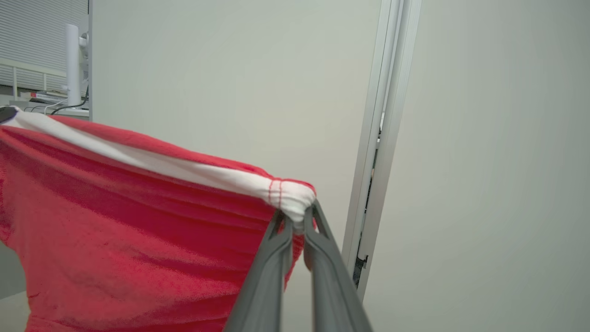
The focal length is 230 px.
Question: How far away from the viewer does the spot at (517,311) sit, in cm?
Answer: Approximately 34.5 cm.

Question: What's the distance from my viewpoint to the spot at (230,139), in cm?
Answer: Approximately 49.3 cm.

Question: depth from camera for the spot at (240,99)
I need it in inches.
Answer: Approximately 18.6 in.

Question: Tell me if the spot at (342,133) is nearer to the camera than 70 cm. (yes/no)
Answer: Yes.

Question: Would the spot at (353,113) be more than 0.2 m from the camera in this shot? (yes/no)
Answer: Yes.

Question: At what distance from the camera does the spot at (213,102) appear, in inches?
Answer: Approximately 19.7 in.

